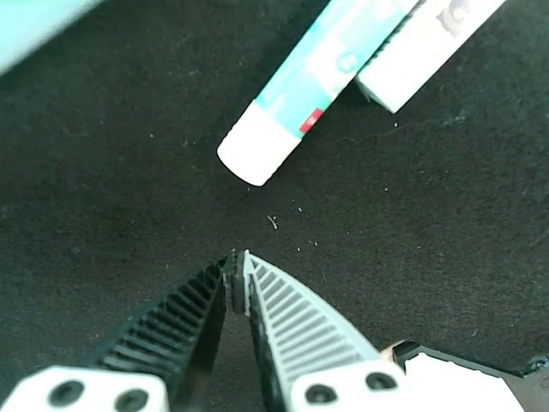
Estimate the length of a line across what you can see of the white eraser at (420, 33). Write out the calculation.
True size ≈ 1.8 cm
Opposite edges: (406, 20), (447, 59)
Apparent size = √((447 − 406)² + (59 − 20)²) = 57 px
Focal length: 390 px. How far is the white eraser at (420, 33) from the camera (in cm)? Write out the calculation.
Depth = focal length × true size ÷ apparent size = 390 × 1.8 ÷ 57 = 12.3 cm
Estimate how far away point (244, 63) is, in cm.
13.8
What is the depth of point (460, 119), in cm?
14.7
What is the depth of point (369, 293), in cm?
17.7
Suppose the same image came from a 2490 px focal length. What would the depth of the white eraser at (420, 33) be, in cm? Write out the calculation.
Depth = focal length × true size ÷ apparent size = 2490 × 1.8 ÷ 57 = 78.6 cm
